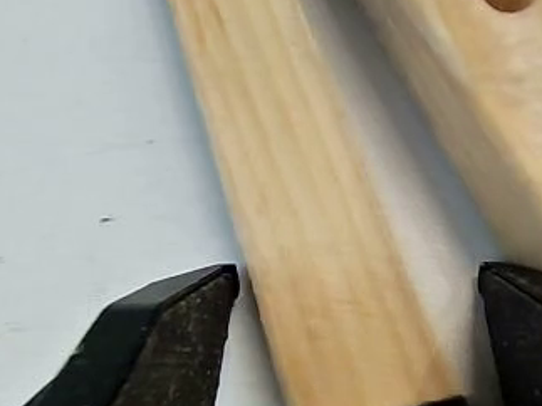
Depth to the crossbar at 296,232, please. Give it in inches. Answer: 3.6
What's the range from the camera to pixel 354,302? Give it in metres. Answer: 0.084
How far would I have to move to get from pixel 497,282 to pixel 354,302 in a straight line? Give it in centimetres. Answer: 2.4
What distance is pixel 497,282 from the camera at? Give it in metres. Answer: 0.080
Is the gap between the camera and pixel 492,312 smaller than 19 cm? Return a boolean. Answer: True
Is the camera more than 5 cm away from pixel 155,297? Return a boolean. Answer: True
